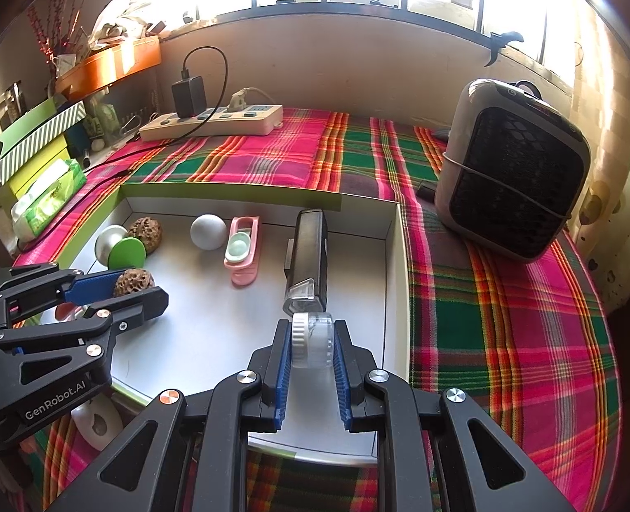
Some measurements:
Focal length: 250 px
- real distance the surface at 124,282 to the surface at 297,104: 0.441 m.
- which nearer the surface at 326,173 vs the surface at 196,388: The surface at 196,388.
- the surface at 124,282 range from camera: 0.118 m.
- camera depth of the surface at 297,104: 0.425 m.
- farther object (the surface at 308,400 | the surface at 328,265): The surface at 328,265.
